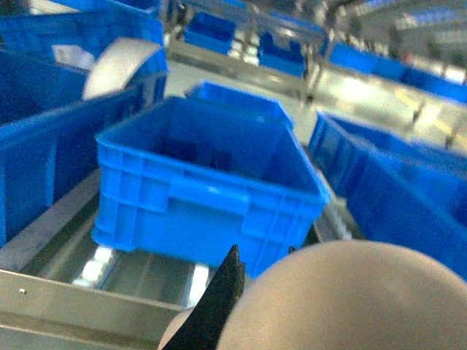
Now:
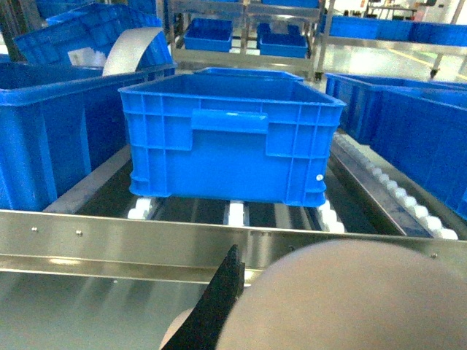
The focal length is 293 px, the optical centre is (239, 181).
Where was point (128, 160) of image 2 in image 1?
[96, 193]
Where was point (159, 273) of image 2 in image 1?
[106, 339]
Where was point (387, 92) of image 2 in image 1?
[372, 160]
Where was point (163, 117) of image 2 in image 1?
[140, 177]
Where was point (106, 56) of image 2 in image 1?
[94, 59]
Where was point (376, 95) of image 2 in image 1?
[360, 157]
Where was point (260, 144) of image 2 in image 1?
[237, 220]
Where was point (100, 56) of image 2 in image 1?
[88, 57]
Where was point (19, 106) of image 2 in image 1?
out of view
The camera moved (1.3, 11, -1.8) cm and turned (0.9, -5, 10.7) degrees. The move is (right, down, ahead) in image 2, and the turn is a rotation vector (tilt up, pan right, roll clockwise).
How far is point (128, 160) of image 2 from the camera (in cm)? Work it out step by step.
Match in image 1: (96, 193)
Lens distortion: small
With the camera's turn undone = (96, 193) rotated by (-0.9, 5, -10.7) degrees = (131, 220)
Parallax in y = 220 - 160 = 60 px
Pixels from centre = 220 - 181 = 39 px
Depth = (focal length * move down - pixels from centre * move ahead) / parallax = (293 * 11 - 39 * (-1.8)) / 60 = (3223 - (-70.2)) / 60 = 3293.2 / 60 = 54.9 cm
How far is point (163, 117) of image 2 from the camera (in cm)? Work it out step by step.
Match in image 1: (140, 177)
Lens distortion: small
With the camera's turn undone = (140, 177) rotated by (-0.9, 5, -10.7) degrees = (169, 197)
Parallax in y = 197 - 117 = 80 px
Pixels from centre = 197 - 181 = 16 px
Depth = (focal length * move down - pixels from centre * move ahead) / parallax = (293 * 11 - 16 * (-1.8)) / 80 = (3223 - (-28.8)) / 80 = 3251.8 / 80 = 40.6 cm
